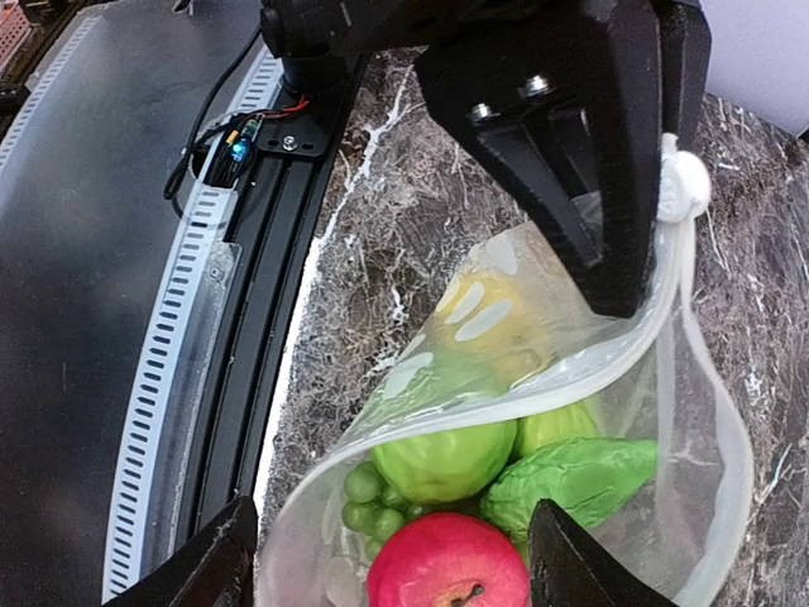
Measured from the gripper's fingertips, the closer of the white slotted strip seen at (209,202) and the red apple seen at (448,559) is the red apple.
In the image, the sideways direction away from the green apple seen at (443,467) for the gripper is left.
Against the green apple seen at (443,467), in depth from the camera, the white slotted strip seen at (209,202) is farther.
